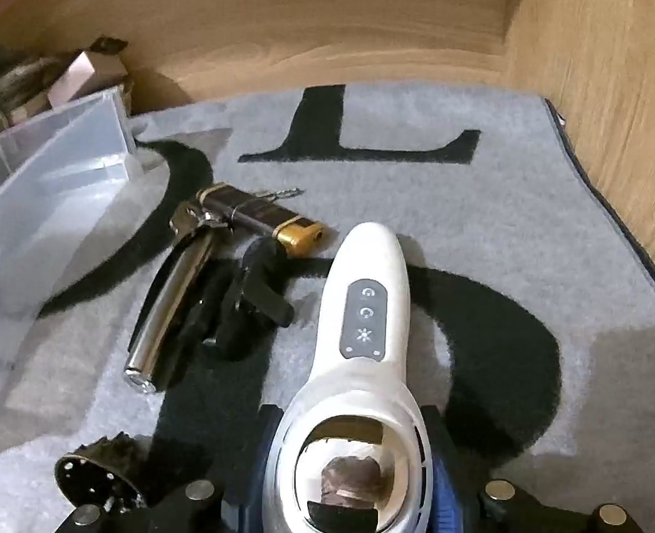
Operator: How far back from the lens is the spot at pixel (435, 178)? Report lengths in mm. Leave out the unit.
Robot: 233
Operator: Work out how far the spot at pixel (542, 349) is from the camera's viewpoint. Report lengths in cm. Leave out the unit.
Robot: 13.4
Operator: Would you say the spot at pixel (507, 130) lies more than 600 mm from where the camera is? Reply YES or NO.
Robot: NO.
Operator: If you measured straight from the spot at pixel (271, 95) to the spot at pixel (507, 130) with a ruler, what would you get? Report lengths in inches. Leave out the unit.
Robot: 8.9
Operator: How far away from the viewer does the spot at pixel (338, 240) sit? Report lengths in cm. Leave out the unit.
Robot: 19.6
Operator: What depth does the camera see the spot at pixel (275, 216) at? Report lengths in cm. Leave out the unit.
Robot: 19.7
